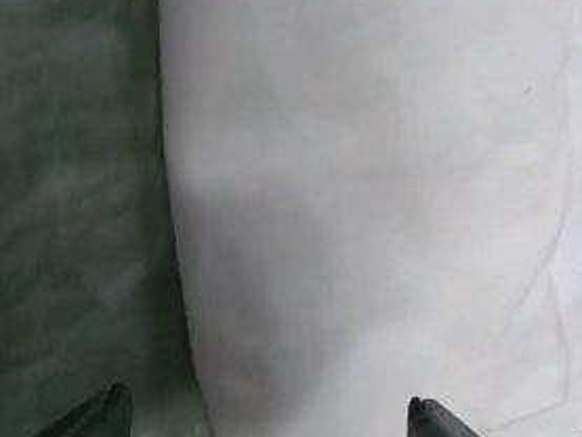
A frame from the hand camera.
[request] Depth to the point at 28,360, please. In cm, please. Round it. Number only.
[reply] 16
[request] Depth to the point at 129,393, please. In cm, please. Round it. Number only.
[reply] 17
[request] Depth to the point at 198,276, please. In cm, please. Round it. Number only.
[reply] 17
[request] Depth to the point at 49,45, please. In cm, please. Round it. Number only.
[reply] 14
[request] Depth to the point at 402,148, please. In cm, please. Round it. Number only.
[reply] 19
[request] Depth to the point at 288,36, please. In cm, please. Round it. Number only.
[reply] 16
